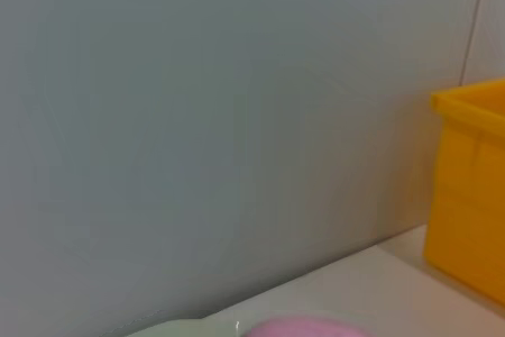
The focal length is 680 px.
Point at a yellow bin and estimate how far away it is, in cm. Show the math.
Location: (474, 227)
Endpoints: (473, 85), (473, 287)
Size in the image = 287 − 85 = 202 px
Physical size ≈ 12.7 cm
Depth = focal length × physical size / size in the image = 680 × 12.7 / 202 = 42.8 cm
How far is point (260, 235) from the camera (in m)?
0.416
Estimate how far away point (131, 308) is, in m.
0.371
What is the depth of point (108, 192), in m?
0.339
